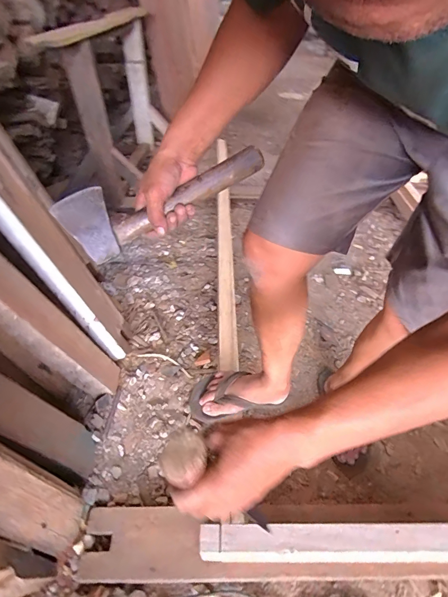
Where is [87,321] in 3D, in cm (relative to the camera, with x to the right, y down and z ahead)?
(-37.5, 6.3, 94.9)

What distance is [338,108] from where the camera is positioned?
50.7 centimetres

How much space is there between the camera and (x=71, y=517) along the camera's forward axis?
2.361 feet

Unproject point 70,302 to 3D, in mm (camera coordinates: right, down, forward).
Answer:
(-408, 11, 914)

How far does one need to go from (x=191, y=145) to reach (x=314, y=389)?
0.803 meters

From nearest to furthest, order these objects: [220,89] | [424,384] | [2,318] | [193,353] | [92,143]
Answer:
[424,384], [220,89], [2,318], [193,353], [92,143]

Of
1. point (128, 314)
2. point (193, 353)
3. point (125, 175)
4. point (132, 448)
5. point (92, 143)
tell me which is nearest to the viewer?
point (132, 448)

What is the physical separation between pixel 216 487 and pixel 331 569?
0.524 metres

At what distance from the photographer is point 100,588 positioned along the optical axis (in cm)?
67.6

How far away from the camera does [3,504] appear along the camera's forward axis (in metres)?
0.595

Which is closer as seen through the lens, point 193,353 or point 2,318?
point 2,318

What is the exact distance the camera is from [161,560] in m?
0.692

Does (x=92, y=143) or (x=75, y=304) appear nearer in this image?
(x=75, y=304)

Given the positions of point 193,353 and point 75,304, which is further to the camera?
point 193,353

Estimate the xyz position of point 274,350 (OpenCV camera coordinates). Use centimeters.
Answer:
(10.5, 11.0, 72.5)

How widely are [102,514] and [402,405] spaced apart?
2.378ft

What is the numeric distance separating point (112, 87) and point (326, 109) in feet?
8.167

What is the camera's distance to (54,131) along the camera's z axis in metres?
1.522

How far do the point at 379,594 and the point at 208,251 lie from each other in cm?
119.4

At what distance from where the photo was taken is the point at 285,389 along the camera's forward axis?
2.641 feet

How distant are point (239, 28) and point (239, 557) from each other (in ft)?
2.797

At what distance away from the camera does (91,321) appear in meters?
0.958

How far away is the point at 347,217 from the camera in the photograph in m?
0.550
